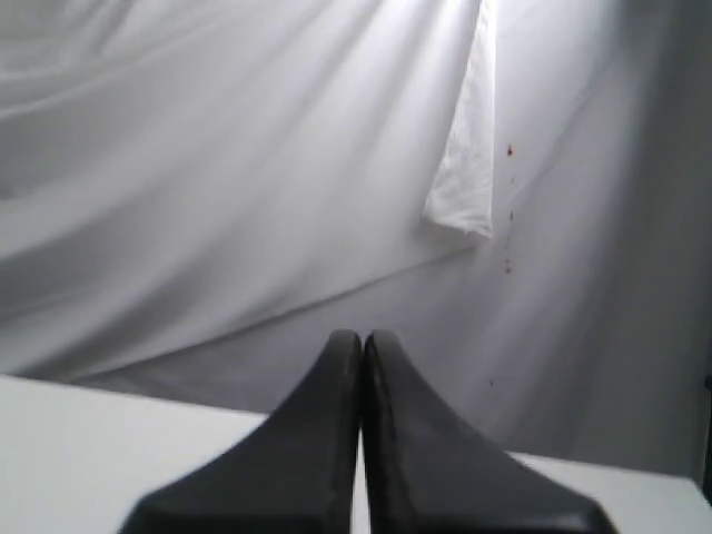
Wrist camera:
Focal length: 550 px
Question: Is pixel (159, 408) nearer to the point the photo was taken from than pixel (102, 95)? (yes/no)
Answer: yes

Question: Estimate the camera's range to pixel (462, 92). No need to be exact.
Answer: roughly 1.1 meters

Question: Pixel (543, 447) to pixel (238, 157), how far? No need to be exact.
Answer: roughly 1.0 meters

